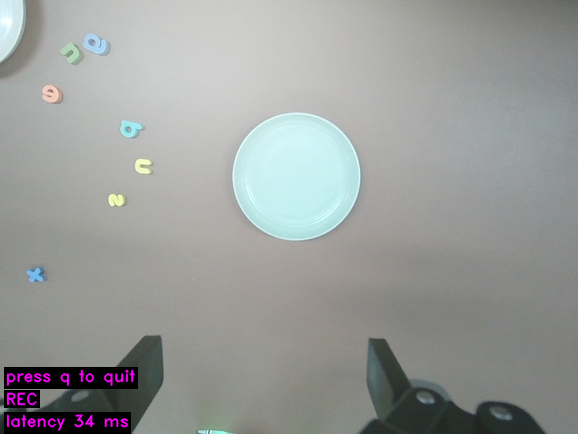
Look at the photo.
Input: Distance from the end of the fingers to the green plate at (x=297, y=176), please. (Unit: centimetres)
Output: 42.1
